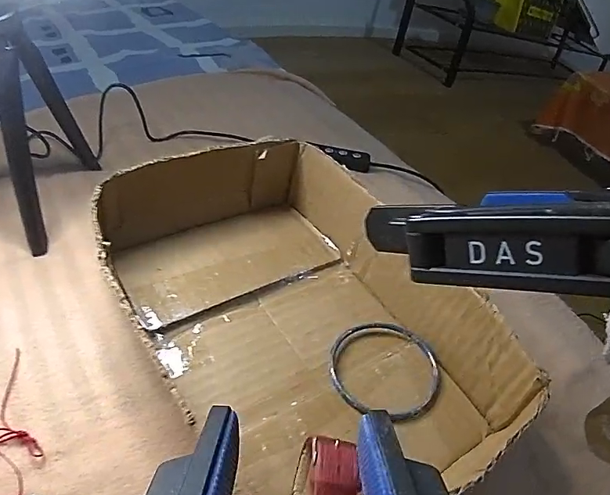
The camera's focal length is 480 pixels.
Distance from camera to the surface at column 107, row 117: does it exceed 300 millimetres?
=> Yes.
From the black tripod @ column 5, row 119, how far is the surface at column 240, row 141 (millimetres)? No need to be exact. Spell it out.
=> Two hundred forty-four millimetres.
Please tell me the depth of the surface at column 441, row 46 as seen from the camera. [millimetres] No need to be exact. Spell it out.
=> Two thousand one hundred thirty-two millimetres.
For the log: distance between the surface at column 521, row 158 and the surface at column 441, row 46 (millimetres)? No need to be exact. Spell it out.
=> One thousand seven millimetres.
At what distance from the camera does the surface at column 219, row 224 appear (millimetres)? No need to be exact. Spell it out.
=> Three hundred sixty-five millimetres.
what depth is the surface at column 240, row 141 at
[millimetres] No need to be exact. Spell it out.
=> Four hundred eighty-four millimetres.
